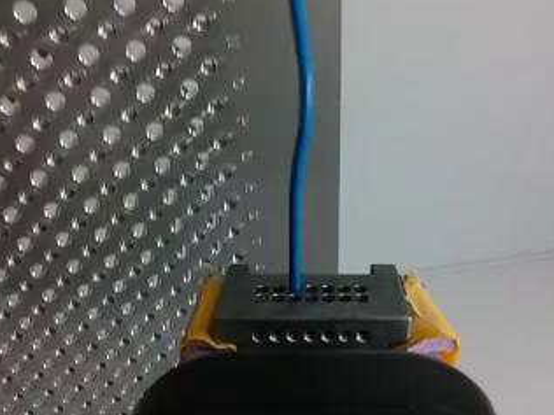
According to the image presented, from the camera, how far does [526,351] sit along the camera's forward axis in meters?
1.073

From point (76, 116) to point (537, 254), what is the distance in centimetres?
130.6

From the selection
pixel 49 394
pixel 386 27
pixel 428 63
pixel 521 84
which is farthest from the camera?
pixel 521 84

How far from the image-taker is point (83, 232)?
11.47 inches

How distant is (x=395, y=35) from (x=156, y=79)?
2.397 feet

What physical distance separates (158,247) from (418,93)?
2.615ft

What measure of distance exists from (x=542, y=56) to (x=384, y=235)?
1.577ft

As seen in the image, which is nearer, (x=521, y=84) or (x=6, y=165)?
(x=6, y=165)

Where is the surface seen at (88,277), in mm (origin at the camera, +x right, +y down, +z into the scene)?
(-109, 41, 311)

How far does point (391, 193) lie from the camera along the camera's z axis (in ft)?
3.701

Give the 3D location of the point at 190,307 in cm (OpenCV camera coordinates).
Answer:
(-5.5, 6.3, 33.6)

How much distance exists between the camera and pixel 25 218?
0.282 m

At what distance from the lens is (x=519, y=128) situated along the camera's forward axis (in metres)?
1.079

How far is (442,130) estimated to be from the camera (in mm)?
1050

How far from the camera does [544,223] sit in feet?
4.093

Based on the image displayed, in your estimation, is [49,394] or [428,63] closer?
[49,394]

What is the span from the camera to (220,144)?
0.270 m
